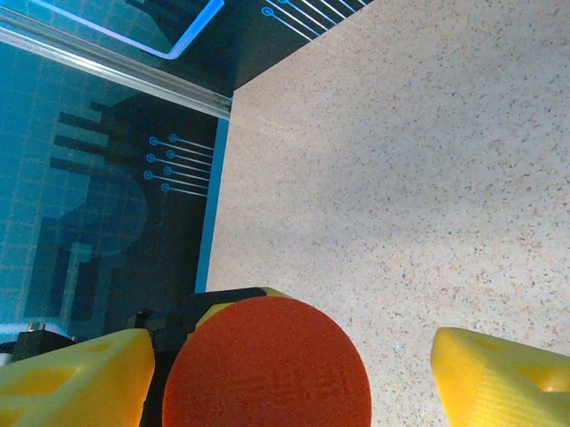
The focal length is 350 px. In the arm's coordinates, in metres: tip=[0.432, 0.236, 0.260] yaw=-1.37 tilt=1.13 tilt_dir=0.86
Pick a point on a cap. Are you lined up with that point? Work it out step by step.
Cap: at (268, 368)
Spot straight below the gripper: (291, 346)
Gap right in the image ≈ 0.002 m
Gap up in the image ≈ -0.005 m
Image right, in the arm's axes = (cos(yaw), sin(yaw)) = (cos(-1.37), sin(-1.37)) = (0.199, -0.980)
Image up, in the arm's axes = (-sin(yaw), cos(yaw)) = (0.980, 0.199)
Move = gap right × image right + gap up × image up = 0.002 × (0.199, -0.980) + (-0.005) × (0.980, 0.199) = (-0.005, -0.003) m
Goal = tip + move = (0.432, 0.236) + (-0.005, -0.003) = (0.427, 0.233) m
Length of the move = √((-0.005)² + (-0.003)²) = 0.006 m
Lined up (within 0.02 m)? 0.006 < 0.02, so yes
